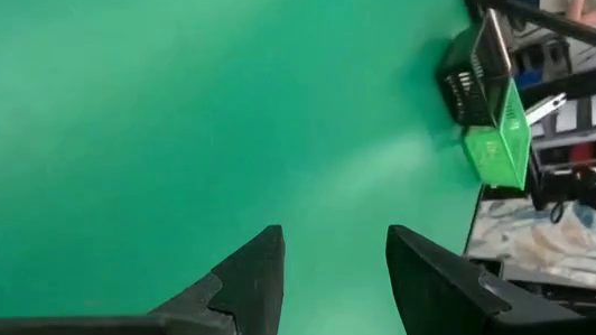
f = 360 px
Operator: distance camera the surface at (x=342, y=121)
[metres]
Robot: Maybe 0.32 m.
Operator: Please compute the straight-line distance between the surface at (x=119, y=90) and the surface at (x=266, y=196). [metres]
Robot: Roughly 0.11 m in a straight line.
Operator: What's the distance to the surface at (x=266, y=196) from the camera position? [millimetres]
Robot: It's about 241 mm away.
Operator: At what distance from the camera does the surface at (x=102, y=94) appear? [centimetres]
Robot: Roughly 17 cm.
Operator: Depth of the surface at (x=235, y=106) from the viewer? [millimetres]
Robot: Depth: 234 mm.
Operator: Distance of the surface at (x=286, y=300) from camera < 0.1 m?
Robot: no
